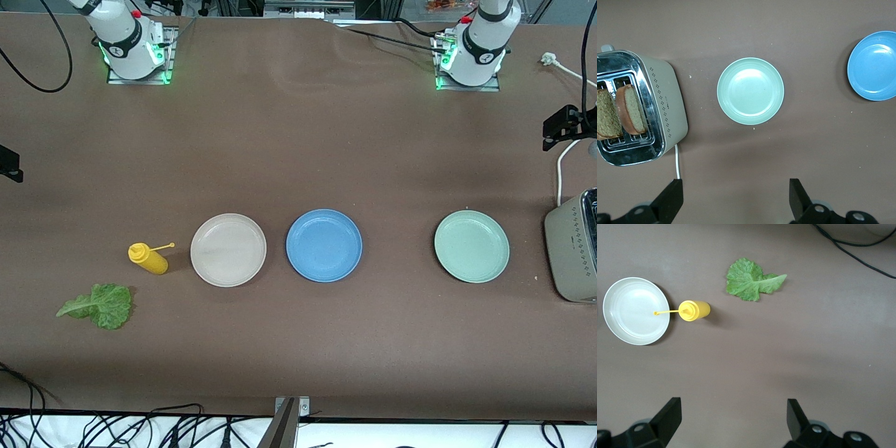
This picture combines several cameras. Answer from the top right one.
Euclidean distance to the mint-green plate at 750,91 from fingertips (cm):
41.0
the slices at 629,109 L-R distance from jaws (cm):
22.5 left
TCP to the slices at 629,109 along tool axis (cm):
19.8
